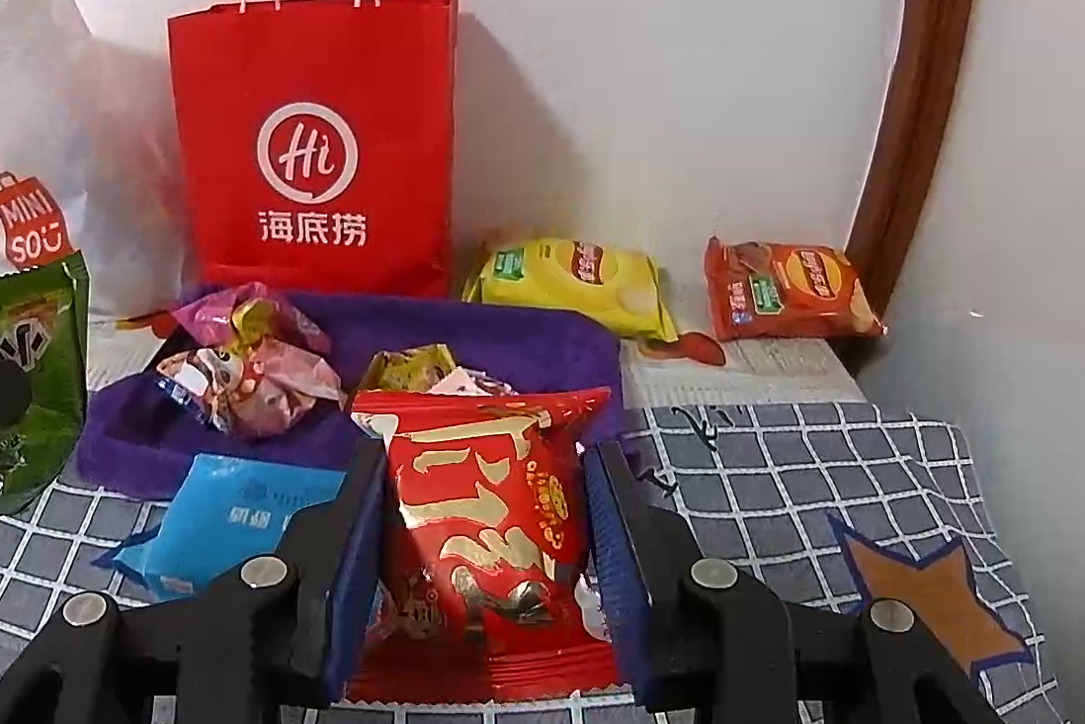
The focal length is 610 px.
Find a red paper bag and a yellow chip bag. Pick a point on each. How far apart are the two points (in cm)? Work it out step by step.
Red paper bag: pixel (315, 113), depth ≈ 44.2 cm
Yellow chip bag: pixel (612, 287), depth ≈ 54.3 cm
Difference in the image plane ≈ 27.8 cm
Depth difference = 54.3 − 44.2 = 10.1 cm
Straight-line distance = √(difference in the image plane² + depth difference²) = √(27.8² + 10.1²) = 29.6 cm
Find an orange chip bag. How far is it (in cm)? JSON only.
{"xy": [765, 292], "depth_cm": 55.4}
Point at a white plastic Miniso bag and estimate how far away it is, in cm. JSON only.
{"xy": [62, 157], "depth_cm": 40.1}
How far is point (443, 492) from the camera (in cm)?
10.3
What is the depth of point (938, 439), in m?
0.422
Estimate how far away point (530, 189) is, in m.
0.593
